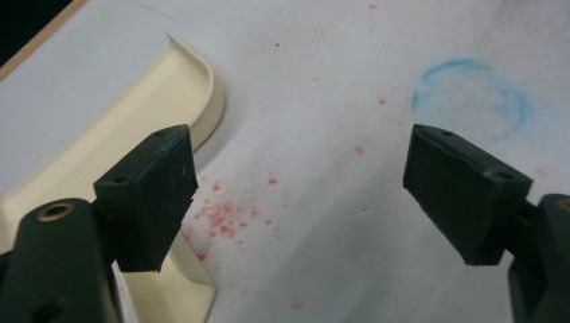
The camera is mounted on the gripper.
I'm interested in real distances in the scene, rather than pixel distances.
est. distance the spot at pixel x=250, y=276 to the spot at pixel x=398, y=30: 15.4 cm
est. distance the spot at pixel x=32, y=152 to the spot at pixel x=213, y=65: 16.6 cm
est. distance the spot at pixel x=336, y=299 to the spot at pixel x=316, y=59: 13.1 cm
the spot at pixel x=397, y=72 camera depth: 15.4 cm
